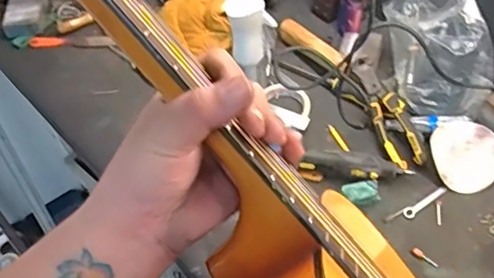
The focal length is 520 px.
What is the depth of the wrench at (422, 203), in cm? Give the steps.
Opposite edges: (403, 216), (447, 189)
Physical size across the line of sight ≈ 8.0 cm
Apparent size = √((447 − 403)² + (216 − 189)²) = 52 px
Distance = focal length × physical size / apparent size = 520 × 8.0 / 52 = 80.0 cm
